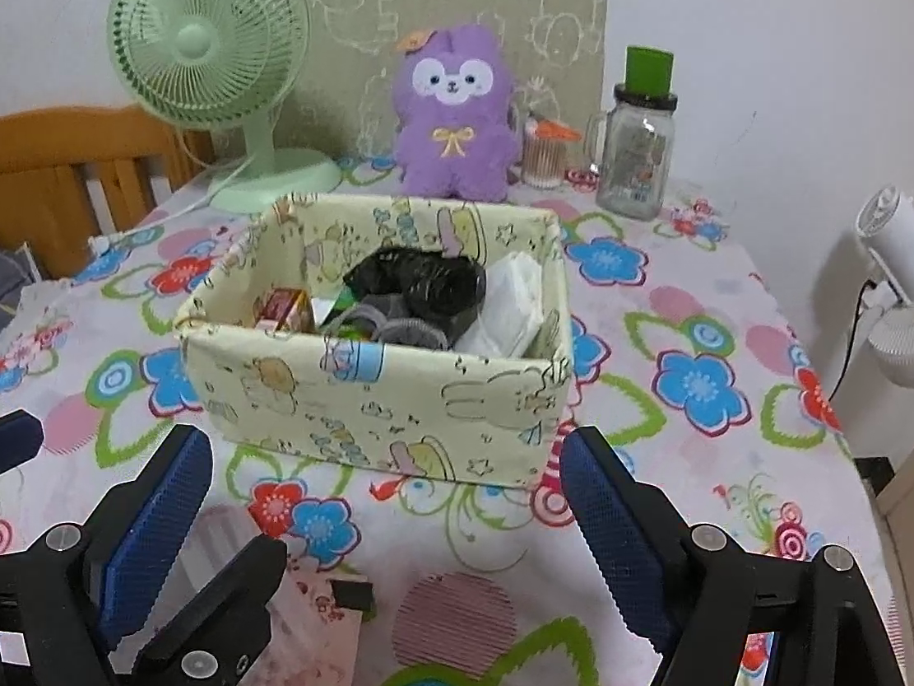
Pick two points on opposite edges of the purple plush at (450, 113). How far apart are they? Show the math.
Physical span ≈ 12.4 cm
Opposite edges: (398, 116), (508, 111)
Apparent span = √((508 - 398)² + (116 - 111)²) = 110 px
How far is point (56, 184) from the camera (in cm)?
79.9
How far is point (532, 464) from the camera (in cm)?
23.9
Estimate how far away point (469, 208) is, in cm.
32.9
